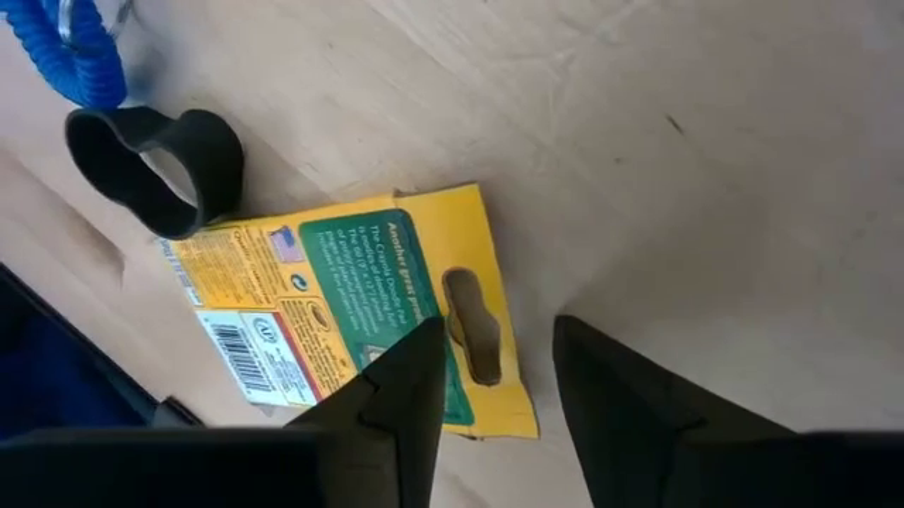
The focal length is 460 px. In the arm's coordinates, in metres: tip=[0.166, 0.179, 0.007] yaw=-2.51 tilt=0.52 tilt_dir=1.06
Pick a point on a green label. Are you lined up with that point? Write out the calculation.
Green label: at (355, 311)
Spot straight below the gripper: (500, 329)
Offset right in the picture: about -0.036 m
Offset up in the picture: about -0.001 m
Picture right, in the arm's axes = (cos(yaw), sin(yaw)) = (cos(-2.51), sin(-2.51)) = (-0.807, -0.590)
Picture up, in the arm's axes = (-sin(yaw), cos(yaw)) = (0.590, -0.807)
Move = offset right * picture right + offset up * picture up = -0.036 * (-0.807, -0.590) + (-0.001) * (0.590, -0.807) = (0.028, 0.022) m
Goal = tip + move = (0.166, 0.179) + (0.028, 0.022) = (0.194, 0.201) m
Distance to move = sqrt(0.028^2 + 0.022^2) = 0.036 m
Lined up (within 0.02 m)? 0.036 >= 0.02, so no
